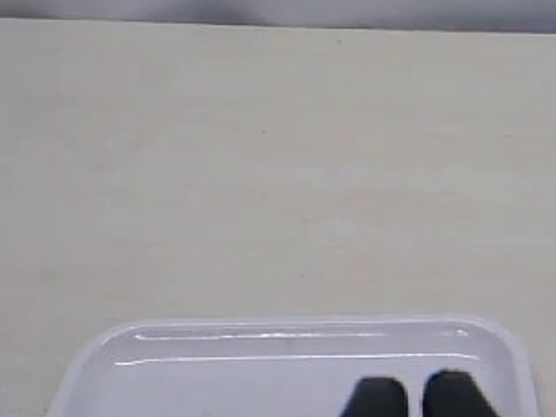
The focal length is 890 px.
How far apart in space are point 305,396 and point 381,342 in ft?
0.144

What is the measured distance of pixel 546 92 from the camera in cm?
59.3

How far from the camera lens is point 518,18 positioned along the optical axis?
692mm

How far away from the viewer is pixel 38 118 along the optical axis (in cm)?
61.5

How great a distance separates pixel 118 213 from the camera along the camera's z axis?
512 mm

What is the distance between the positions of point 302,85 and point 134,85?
11.8 centimetres

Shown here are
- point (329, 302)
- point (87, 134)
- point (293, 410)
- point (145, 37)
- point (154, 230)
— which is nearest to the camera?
point (293, 410)

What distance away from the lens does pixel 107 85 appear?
2.132 ft

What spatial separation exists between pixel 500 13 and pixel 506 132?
0.178 metres

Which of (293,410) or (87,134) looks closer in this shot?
(293,410)

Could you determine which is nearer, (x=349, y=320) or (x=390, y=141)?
(x=349, y=320)

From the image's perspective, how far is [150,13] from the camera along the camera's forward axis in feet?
2.464

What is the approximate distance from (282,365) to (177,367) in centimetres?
4.7

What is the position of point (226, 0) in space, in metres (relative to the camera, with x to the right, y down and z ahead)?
(-0.040, -0.167, 0.731)

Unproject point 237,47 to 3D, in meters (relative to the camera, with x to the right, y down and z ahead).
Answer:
(-0.030, -0.122, 0.691)

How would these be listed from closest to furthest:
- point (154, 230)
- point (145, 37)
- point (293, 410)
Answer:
point (293, 410)
point (154, 230)
point (145, 37)

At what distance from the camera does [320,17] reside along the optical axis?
72.3cm

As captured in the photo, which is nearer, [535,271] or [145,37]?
[535,271]

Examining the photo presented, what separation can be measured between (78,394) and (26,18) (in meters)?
0.473

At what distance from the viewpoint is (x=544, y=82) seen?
1.986 ft

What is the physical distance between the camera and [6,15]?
0.781 m

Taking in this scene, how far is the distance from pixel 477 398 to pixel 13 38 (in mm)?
688

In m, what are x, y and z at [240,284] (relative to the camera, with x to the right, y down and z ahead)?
(-0.018, 0.038, 0.449)
